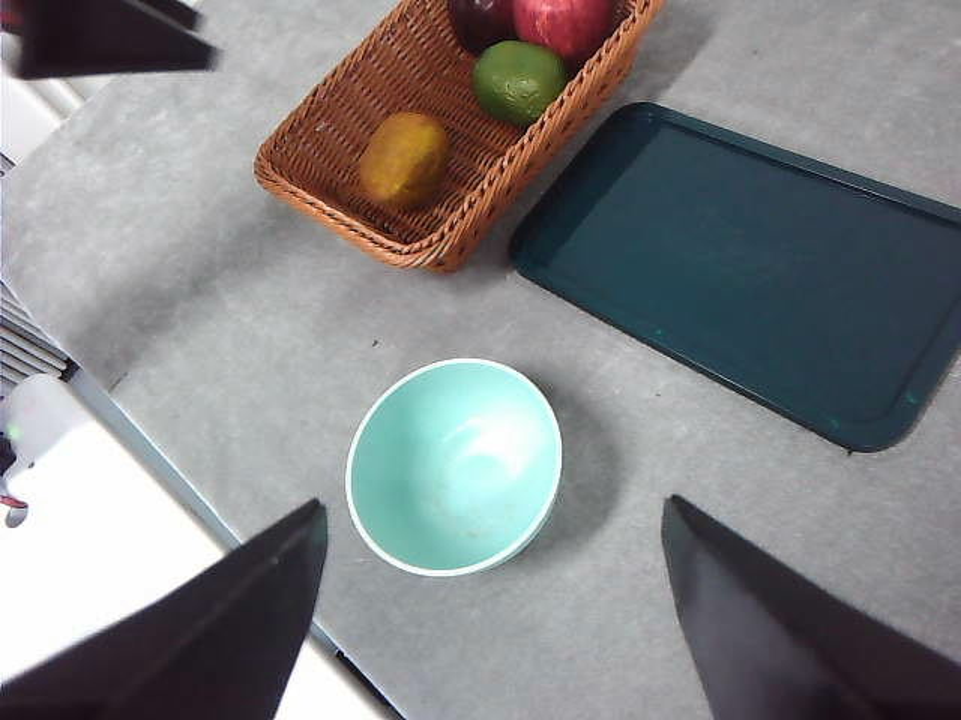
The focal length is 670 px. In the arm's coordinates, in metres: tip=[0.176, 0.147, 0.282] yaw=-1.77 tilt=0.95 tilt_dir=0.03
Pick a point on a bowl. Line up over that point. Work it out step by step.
Bowl: pixel (451, 465)
Where the gripper would land: (647, 679)
Offset right in the image: about -0.102 m
Offset up in the image: about 0.117 m
Image right, in the arm's axes = (cos(yaw), sin(yaw)) = (cos(-1.77), sin(-1.77)) = (-0.198, -0.980)
Image up, in the arm's axes = (-sin(yaw), cos(yaw)) = (0.980, -0.198)
Move = offset right * image right + offset up * image up = -0.102 * (-0.198, -0.980) + 0.117 * (0.980, -0.198) = (0.135, 0.077) m
Goal = tip + move = (0.176, 0.147) + (0.135, 0.077) = (0.311, 0.224) m
Distance to move = sqrt(0.135^2 + 0.077^2) = 0.155 m
Lined up to begin with (within 0.02 m)? 0.155 >= 0.02, so no
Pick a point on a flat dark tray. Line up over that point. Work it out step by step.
Flat dark tray: pixel (753, 257)
Where the gripper would land: (647, 679)
Offset right in the image: about 0.091 m
Offset up in the image: about 0.236 m
Image right, in the arm's axes = (cos(yaw), sin(yaw)) = (cos(-1.77), sin(-1.77)) = (-0.198, -0.980)
Image up, in the arm's axes = (-sin(yaw), cos(yaw)) = (0.980, -0.198)
Move = offset right * image right + offset up * image up = 0.091 * (-0.198, -0.980) + 0.236 * (0.980, -0.198) = (0.213, -0.136) m
Goal = tip + move = (0.176, 0.147) + (0.213, -0.136) = (0.389, 0.011) m
Distance to move = sqrt(0.213^2 + (-0.136)^2) = 0.253 m
Lined up to begin with (within 0.02 m)? 0.253 >= 0.02, so no
